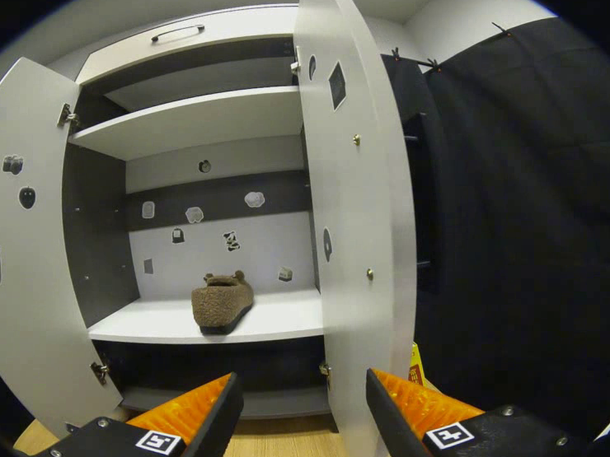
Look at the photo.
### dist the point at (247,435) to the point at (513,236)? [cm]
About 111.4 cm, straight-line.

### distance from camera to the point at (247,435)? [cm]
47.7 cm, roughly.

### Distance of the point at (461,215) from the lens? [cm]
It's 95.9 cm away.

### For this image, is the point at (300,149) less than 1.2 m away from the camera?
Yes

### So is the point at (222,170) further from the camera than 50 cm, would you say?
Yes

